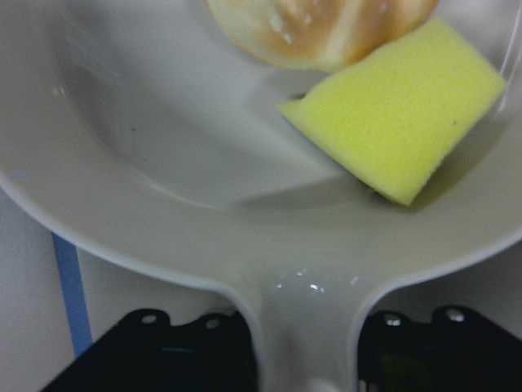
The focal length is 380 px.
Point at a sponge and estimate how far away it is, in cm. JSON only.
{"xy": [392, 113], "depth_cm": 14.0}
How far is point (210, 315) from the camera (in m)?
0.113
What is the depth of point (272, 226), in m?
0.169
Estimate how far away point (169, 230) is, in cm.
15.9
